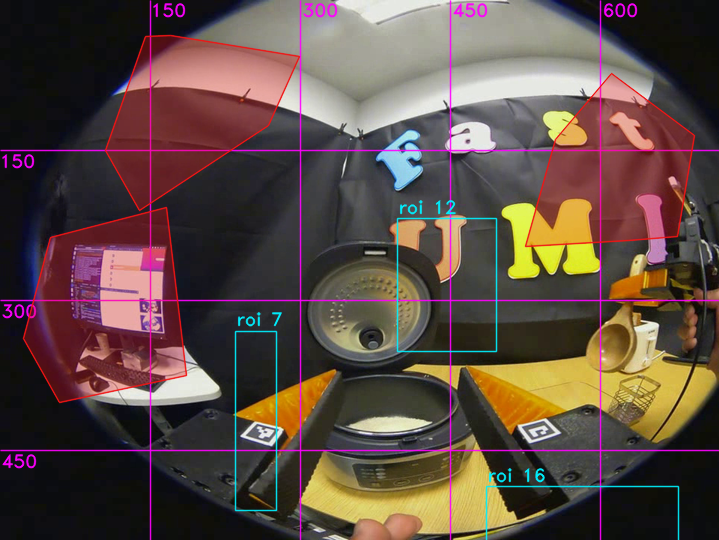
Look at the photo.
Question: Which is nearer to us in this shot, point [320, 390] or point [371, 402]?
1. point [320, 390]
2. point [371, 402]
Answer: 1.

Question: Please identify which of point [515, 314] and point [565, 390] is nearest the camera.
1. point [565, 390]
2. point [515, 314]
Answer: 1.

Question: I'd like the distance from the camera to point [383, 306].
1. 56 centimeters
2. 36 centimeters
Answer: 2.

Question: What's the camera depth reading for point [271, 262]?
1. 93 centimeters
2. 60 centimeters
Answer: 1.

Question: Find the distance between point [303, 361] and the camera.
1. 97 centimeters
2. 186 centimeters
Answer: 1.

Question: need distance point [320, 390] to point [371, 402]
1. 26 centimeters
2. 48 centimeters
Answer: 1.

